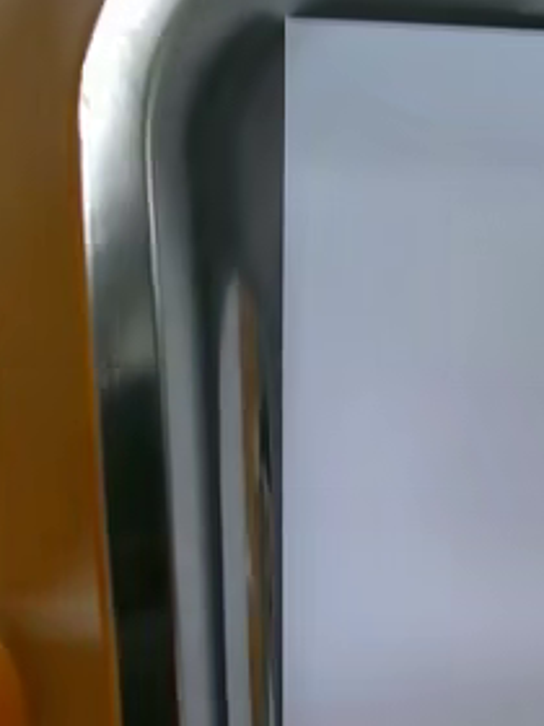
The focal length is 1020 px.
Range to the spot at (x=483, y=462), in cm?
17.9
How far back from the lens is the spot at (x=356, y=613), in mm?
184
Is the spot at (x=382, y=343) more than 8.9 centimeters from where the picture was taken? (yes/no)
yes
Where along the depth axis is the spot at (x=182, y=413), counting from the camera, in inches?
6.0
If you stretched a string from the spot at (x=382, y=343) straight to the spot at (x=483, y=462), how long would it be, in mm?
28
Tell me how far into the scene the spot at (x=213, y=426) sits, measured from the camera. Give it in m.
0.164
